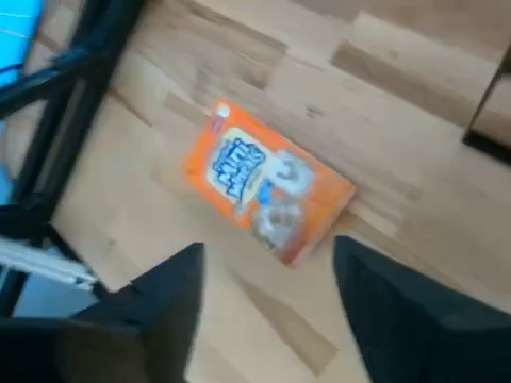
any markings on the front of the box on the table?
It has white and blue lettering with some pale round pictures next to it.
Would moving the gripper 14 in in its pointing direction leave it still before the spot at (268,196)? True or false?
false
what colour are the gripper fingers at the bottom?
black
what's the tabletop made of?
It looks like wood.
